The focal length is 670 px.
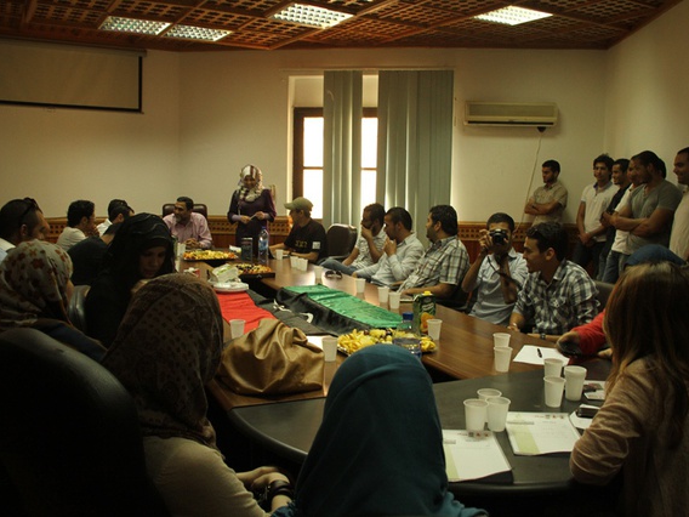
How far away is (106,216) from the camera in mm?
8012

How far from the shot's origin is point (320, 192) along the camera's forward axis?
27.8ft

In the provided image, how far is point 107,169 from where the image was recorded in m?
8.02

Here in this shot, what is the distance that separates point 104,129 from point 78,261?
4627mm

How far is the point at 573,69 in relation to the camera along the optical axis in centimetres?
752

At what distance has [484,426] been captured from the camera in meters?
1.85

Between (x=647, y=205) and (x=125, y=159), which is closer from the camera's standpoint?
(x=647, y=205)

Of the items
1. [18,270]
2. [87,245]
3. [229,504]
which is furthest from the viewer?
[87,245]

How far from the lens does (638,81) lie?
6.52m

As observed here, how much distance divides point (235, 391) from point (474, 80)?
636 cm

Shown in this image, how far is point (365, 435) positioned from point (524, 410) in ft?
3.35

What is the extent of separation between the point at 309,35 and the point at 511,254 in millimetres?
4073

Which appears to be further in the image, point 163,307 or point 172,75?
point 172,75

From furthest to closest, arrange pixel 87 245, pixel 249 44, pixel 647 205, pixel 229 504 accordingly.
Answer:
pixel 249 44
pixel 647 205
pixel 87 245
pixel 229 504

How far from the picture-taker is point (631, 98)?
6726 millimetres

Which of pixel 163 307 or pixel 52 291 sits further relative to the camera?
pixel 52 291

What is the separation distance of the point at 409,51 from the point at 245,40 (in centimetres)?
188

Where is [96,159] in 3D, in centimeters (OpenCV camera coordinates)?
(-295, -118, 796)

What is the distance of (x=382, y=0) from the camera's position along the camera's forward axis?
5.62 meters

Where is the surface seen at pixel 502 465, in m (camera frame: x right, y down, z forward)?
(0.38, 0.50, 1.62)

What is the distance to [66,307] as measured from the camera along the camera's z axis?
8.47 ft

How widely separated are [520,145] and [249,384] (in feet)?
20.6

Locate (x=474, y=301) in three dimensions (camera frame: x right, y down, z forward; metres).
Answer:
(0.85, 0.28, 4.34)
